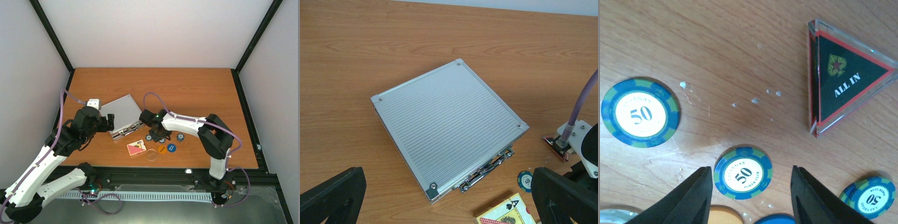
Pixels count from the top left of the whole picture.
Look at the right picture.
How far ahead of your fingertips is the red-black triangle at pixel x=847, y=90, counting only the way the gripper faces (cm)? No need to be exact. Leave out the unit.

4

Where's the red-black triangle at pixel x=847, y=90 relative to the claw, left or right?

right

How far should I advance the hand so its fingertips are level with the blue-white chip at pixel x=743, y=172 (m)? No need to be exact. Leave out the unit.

0.02

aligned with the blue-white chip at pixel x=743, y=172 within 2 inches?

Yep

